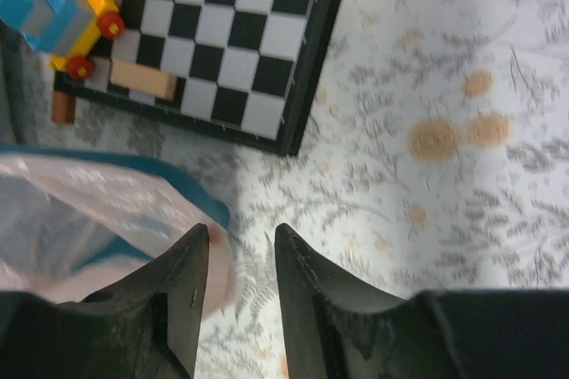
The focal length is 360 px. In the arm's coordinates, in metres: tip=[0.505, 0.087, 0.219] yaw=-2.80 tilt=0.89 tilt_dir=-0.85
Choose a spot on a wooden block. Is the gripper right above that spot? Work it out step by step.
Wooden block: at (131, 75)
Where the gripper would land: (336, 190)
Error right in the image: about -0.201 m
Error up in the image: about 0.119 m
Image right, in the arm's axes = (cos(yaw), sin(yaw)) = (cos(-2.80), sin(-2.80)) = (-0.942, -0.335)
Image up, in the arm's axes = (-sin(yaw), cos(yaw)) = (0.335, -0.942)
Move = error right * image right + error up * image up = -0.201 * (-0.942, -0.335) + 0.119 * (0.335, -0.942) = (0.229, -0.045) m
New position = tip + move = (0.505, 0.087) + (0.229, -0.045) = (0.734, 0.042) m
Distance to move = sqrt(0.229^2 + (-0.045)^2) = 0.233 m
Lined up (within 0.02 m)? 0.233 >= 0.02, so no
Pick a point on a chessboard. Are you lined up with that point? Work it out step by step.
Chessboard: at (236, 38)
Where the gripper would land: (336, 190)
Error right in the image: about -0.087 m
Error up in the image: about 0.144 m
Image right, in the arm's axes = (cos(yaw), sin(yaw)) = (cos(-2.80), sin(-2.80)) = (-0.942, -0.335)
Image up, in the arm's axes = (-sin(yaw), cos(yaw)) = (0.335, -0.942)
Move = error right * image right + error up * image up = -0.087 * (-0.942, -0.335) + 0.144 * (0.335, -0.942) = (0.130, -0.107) m
New position = tip + move = (0.505, 0.087) + (0.130, -0.107) = (0.635, -0.020) m
Distance to move = sqrt(0.130^2 + (-0.107)^2) = 0.168 m
Lined up (within 0.02 m)? 0.168 >= 0.02, so no
